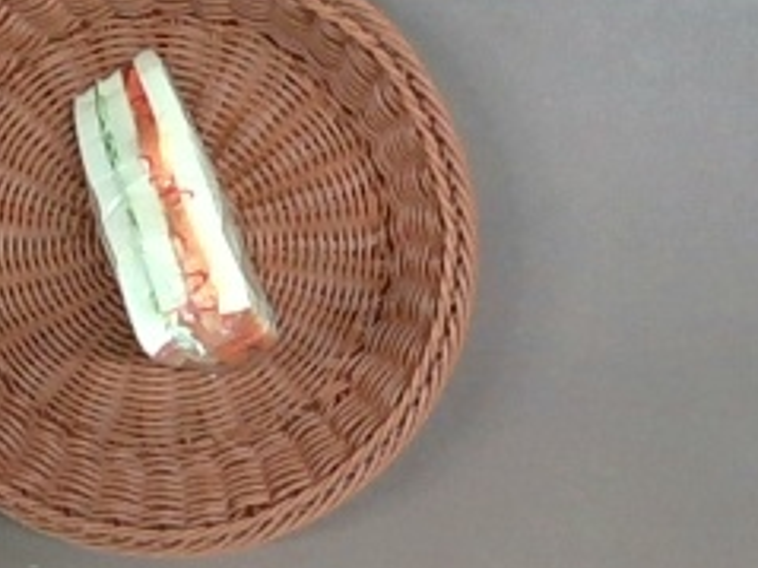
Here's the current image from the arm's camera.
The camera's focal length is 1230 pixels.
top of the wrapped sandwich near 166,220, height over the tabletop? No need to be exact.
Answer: It reaches 131 millimetres.
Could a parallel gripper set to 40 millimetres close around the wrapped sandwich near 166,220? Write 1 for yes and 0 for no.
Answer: 0
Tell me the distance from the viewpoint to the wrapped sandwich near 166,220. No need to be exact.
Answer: The wrapped sandwich near 166,220 sits about 512 millimetres away.
